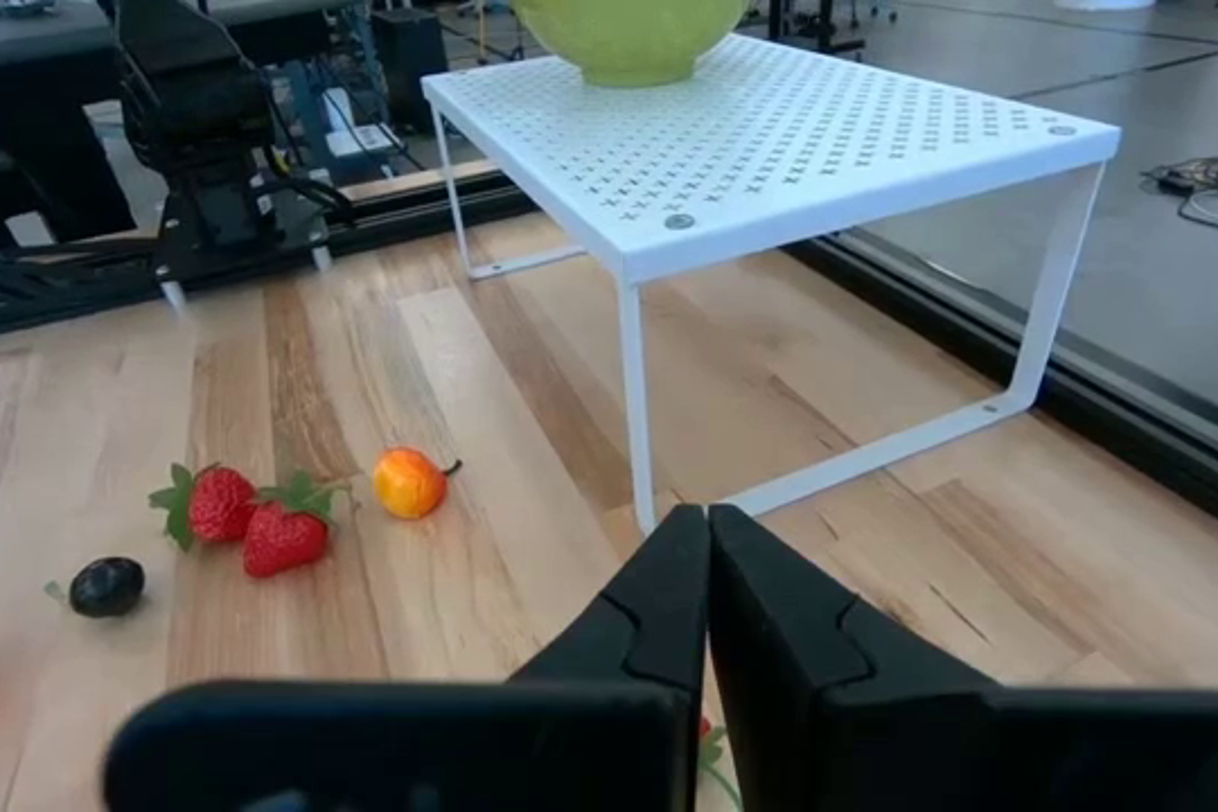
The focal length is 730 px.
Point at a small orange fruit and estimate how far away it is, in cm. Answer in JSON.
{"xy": [407, 474], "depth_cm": 32.7}
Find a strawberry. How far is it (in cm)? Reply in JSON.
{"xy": [287, 533], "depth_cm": 30.3}
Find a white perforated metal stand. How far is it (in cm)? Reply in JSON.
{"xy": [722, 165], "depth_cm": 28.5}
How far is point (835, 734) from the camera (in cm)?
5.5
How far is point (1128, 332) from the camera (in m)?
2.080
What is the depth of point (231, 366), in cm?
45.7
